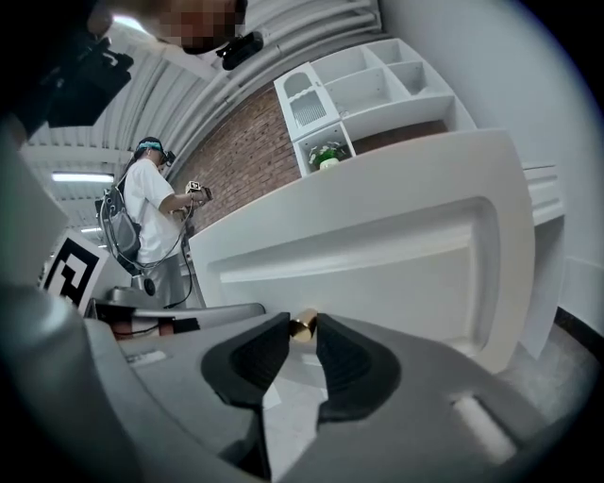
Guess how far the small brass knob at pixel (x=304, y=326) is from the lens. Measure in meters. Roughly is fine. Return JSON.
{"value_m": 0.10}
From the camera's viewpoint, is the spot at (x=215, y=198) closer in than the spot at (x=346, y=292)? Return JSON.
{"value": false}
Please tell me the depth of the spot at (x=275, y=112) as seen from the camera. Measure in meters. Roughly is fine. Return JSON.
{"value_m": 1.09}
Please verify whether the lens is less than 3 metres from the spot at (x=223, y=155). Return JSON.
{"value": true}
